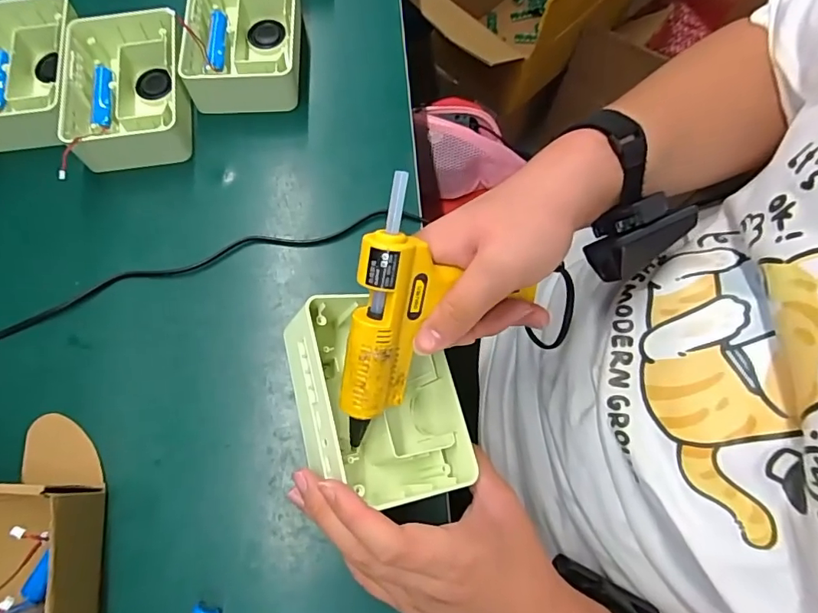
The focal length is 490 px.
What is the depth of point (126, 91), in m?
0.446
